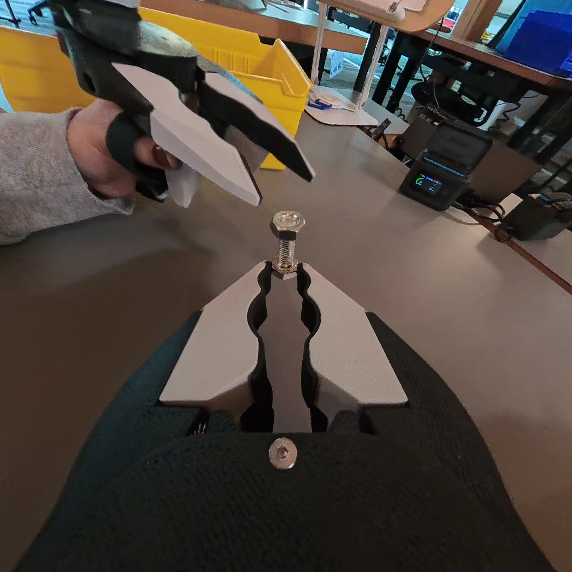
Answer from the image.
Question: Is the surface at (219, 339) farther from the camera than the hex nut seen at (287, 223), or is it the other way around? Tell me briefly.
Answer: It's the hex nut seen at (287, 223).

Question: Is the lit screen seen at (434, 182) farther from the camera than the surface at (156, 233), or is it the other way around? Tell me briefly.
Answer: It's the lit screen seen at (434, 182).

Question: Is the grey table seen at (402, 278) farther from the camera than the silver bolt seen at (285, 252), or is it the other way around? Tell me briefly.
Answer: It's the grey table.

Question: Is the surface at (519, 107) farther from the camera than the surface at (205, 75), or is it the other way around? Tell me briefly.
Answer: It's the surface at (519, 107).

